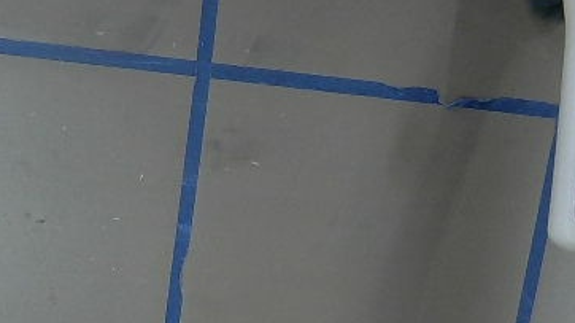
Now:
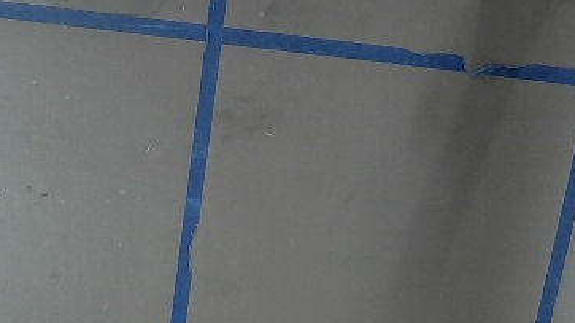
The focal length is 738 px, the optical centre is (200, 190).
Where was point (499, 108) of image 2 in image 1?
[472, 139]
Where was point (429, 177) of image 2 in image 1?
[407, 203]
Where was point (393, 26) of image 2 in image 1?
[370, 61]
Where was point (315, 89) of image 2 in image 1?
[298, 121]
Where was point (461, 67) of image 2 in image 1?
[435, 100]
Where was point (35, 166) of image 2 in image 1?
[33, 194]
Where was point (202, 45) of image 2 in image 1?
[192, 79]
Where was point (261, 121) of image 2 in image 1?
[247, 151]
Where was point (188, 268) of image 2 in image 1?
[179, 291]
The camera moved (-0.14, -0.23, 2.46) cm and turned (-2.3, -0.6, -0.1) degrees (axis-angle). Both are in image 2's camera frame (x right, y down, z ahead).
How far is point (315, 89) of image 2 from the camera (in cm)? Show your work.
Same point in image 1: (298, 121)
Lens distortion: small
Without the rotation = (298, 121) rotated by (2.3, 0.6, 0.1) degrees = (306, 91)
Parallax in x = 306 − 315 = -9 px, too small to triangulate
Depth ≈ 45.0 cm
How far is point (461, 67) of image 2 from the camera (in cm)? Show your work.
Same point in image 1: (435, 100)
Lens distortion: small
Without the rotation = (435, 100) rotated by (2.3, 0.6, 0.1) degrees = (445, 70)
Parallax in x = 445 − 461 = -16 px
Pixels from centre = 445 − 200 = 245 px
Depth = (focal length × move right − pixels from centre × move ahead) ÷ parallax = (738 × (-0.14) − 245 × 2.46) ÷ (-16) = (-103.32 − 602.7) ÷ (-16) = -706.02 ÷ (-16) = 44.1 cm
